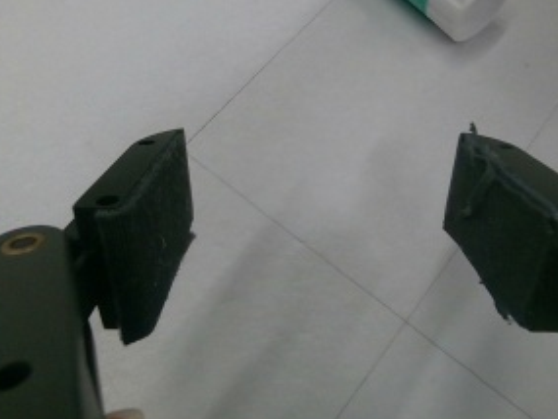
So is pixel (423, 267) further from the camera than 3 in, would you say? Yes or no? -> Yes.
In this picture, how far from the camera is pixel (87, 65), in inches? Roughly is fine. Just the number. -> 7
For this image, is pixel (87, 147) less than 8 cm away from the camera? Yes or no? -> No.
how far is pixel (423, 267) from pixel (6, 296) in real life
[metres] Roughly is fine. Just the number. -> 0.10
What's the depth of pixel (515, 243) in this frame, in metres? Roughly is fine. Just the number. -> 0.07
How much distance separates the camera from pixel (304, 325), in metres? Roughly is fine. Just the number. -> 0.12
